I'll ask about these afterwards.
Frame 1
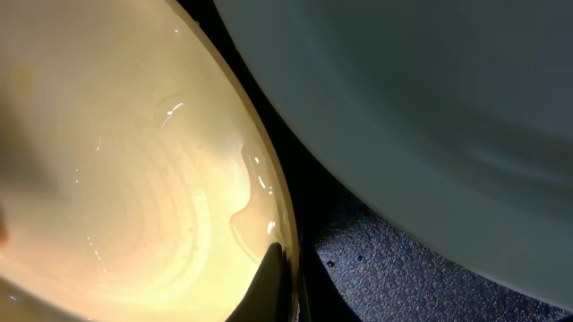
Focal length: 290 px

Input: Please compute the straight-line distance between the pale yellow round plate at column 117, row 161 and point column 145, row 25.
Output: Approximately 5.0 centimetres.
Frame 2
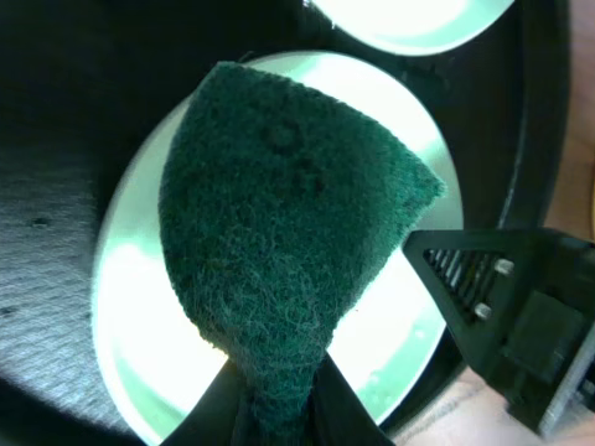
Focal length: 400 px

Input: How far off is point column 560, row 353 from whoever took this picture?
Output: That's 13.6 centimetres.
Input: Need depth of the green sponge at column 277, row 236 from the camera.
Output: Estimated at 7.5 centimetres.
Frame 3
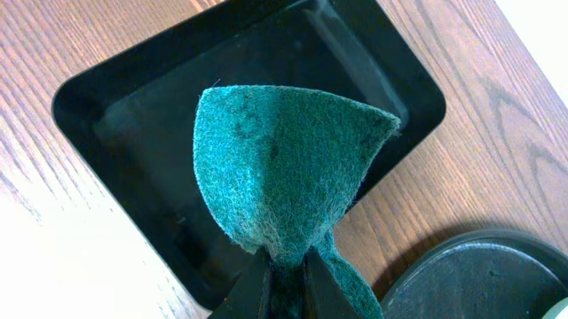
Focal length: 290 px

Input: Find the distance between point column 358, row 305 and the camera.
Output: 9.1 centimetres or so.
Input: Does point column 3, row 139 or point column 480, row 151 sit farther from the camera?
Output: Point column 480, row 151, it's more distant.
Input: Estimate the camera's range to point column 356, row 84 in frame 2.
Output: Maybe 18.1 centimetres.
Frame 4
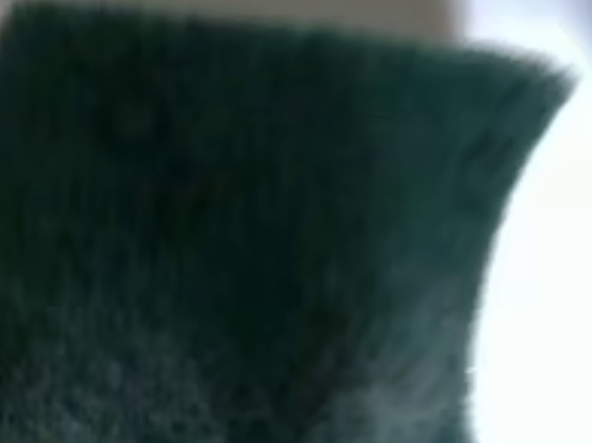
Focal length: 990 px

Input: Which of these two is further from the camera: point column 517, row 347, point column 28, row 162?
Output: The more distant is point column 517, row 347.
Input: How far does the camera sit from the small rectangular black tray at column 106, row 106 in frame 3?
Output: About 21.7 centimetres.
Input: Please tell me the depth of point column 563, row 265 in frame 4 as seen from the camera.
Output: Close to 15.2 centimetres.
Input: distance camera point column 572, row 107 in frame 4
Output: Depth: 15.3 centimetres.
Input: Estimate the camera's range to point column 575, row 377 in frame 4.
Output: 15.1 centimetres.
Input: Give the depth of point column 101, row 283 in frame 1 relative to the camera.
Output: That's 13.3 centimetres.
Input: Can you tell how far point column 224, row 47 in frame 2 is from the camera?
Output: Roughly 15.7 centimetres.
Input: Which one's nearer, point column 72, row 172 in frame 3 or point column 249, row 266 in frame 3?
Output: Point column 249, row 266 in frame 3, by the look of it.
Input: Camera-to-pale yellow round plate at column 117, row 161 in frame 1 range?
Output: 10.7 centimetres or so.
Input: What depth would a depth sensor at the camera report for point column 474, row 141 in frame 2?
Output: About 25.0 centimetres.
